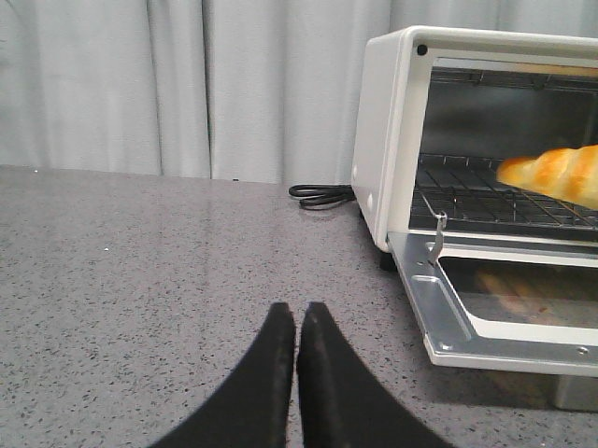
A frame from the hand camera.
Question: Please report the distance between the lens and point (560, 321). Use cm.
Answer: 34.9 centimeters

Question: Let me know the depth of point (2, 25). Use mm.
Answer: 622 millimeters

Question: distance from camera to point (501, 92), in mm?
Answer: 526 millimeters

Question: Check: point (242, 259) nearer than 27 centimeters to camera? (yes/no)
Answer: no

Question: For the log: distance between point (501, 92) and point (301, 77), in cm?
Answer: 26.6 centimeters

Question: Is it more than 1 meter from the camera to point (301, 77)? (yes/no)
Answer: no

